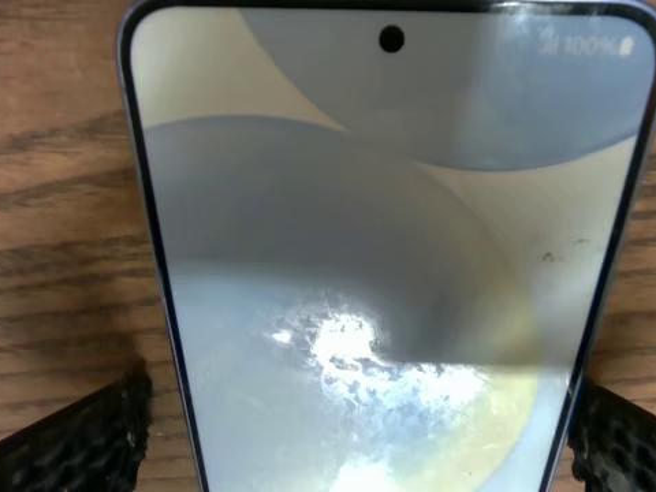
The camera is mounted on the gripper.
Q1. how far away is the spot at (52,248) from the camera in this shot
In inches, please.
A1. 3.3in

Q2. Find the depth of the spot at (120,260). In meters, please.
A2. 0.085m

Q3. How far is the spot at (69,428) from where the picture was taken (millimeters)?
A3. 76mm

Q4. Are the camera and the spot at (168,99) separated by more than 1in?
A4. Yes

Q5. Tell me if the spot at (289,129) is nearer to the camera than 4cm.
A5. No

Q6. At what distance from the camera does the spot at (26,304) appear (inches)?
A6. 3.6in

